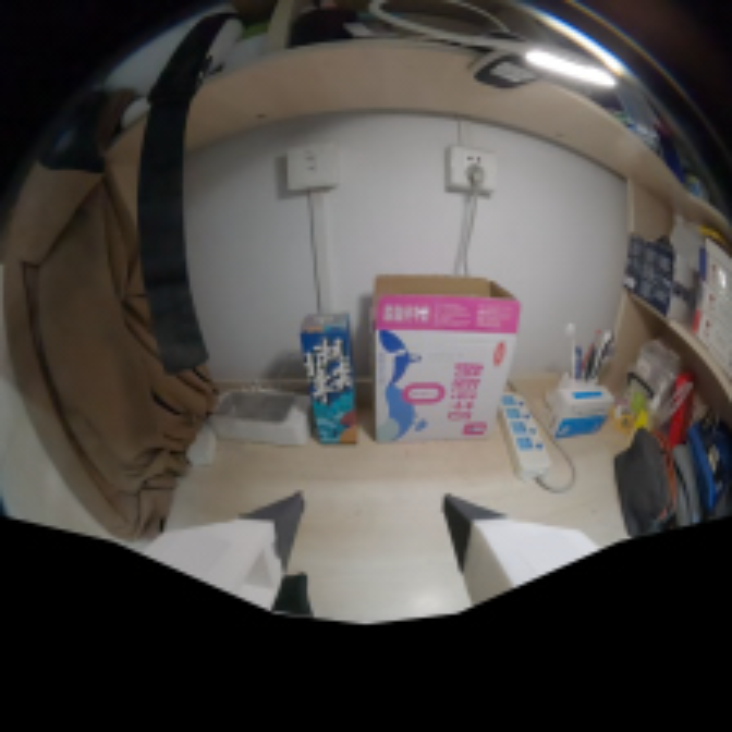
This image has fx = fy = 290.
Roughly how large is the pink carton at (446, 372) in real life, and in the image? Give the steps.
Actual size: about 28.2 cm
Endpoints: (446, 279), (446, 436)
Apparent size = 436 - 279 = 157 px
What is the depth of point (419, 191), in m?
0.454
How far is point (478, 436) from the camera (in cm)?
50.4
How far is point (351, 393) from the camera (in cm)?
45.6
